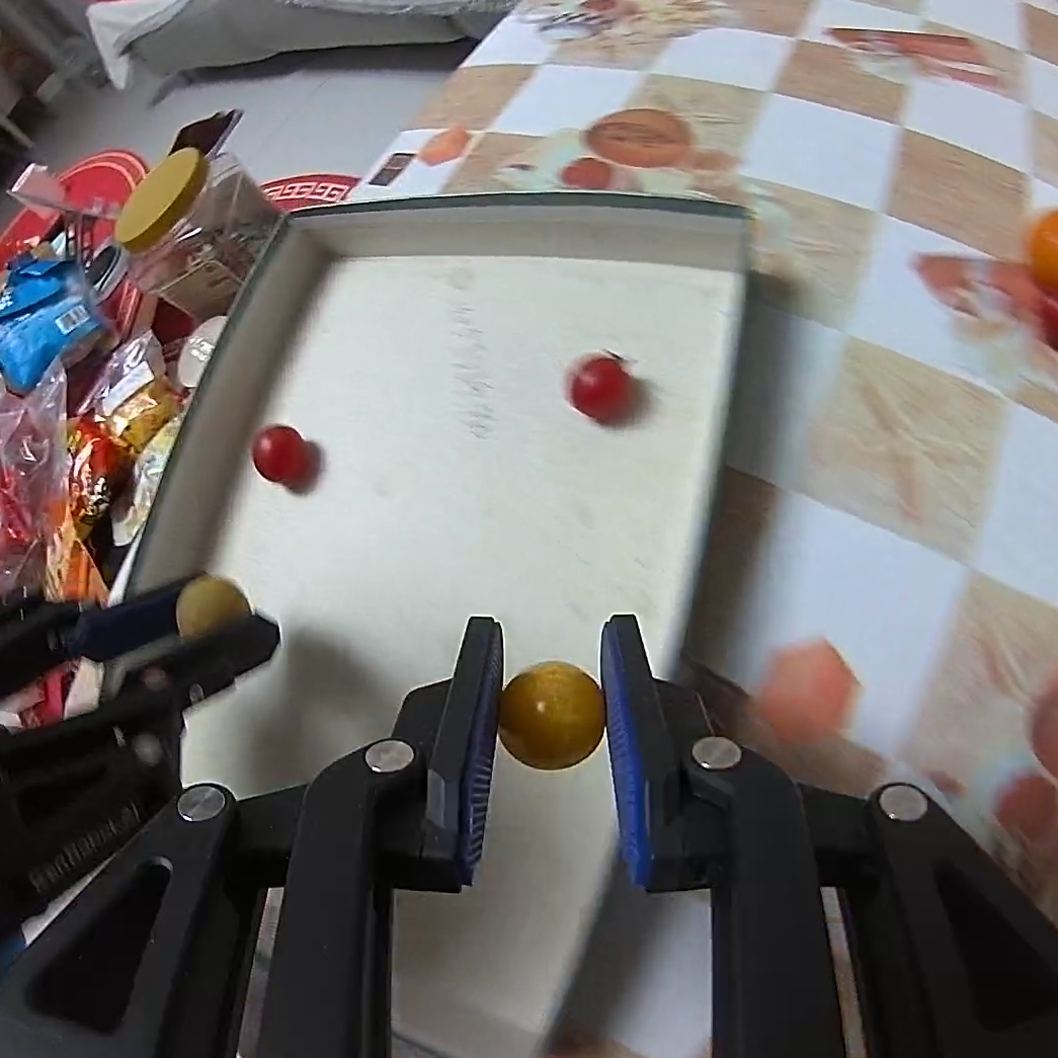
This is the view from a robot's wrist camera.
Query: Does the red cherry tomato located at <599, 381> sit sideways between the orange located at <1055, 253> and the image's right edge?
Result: No.
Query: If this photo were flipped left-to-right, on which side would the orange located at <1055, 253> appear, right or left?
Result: Left.
